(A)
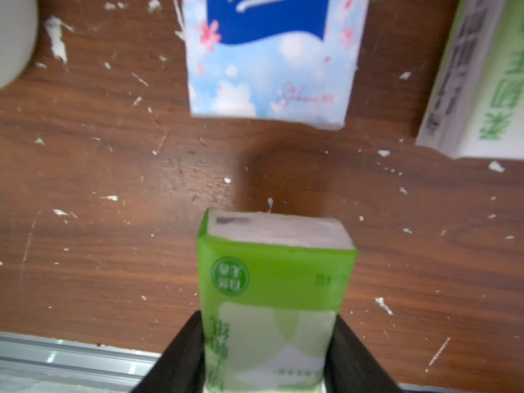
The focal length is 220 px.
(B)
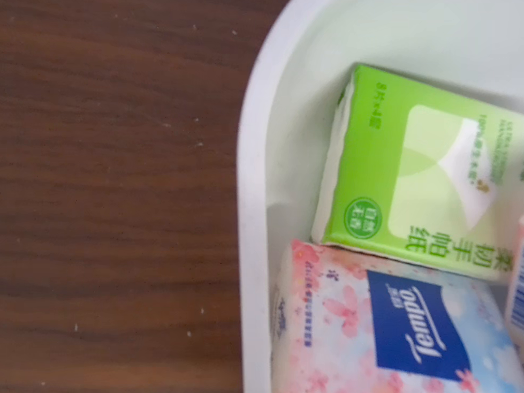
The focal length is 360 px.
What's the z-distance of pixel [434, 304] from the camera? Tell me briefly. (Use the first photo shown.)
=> It's about 5.5 inches away.
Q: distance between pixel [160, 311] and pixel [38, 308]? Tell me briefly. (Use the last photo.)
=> ~1.7 inches
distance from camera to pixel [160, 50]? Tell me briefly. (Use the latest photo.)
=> Estimated at 5.9 inches.
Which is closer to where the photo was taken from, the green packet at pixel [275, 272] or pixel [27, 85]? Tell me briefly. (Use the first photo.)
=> That's the green packet at pixel [275, 272].
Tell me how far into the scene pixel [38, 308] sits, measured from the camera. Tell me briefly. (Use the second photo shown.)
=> Depth: 5.3 inches.
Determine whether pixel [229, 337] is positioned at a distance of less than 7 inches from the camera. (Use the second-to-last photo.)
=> Yes.
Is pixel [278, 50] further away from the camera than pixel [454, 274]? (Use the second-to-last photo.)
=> No.
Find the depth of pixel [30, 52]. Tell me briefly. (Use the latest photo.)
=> It's roughly 5.7 inches from the lens.
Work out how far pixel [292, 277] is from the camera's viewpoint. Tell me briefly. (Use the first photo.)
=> That's 2.7 inches.
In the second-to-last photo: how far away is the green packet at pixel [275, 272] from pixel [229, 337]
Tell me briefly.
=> It's about 1.1 inches.
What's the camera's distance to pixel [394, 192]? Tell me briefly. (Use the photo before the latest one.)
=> 4.4 inches from the camera.
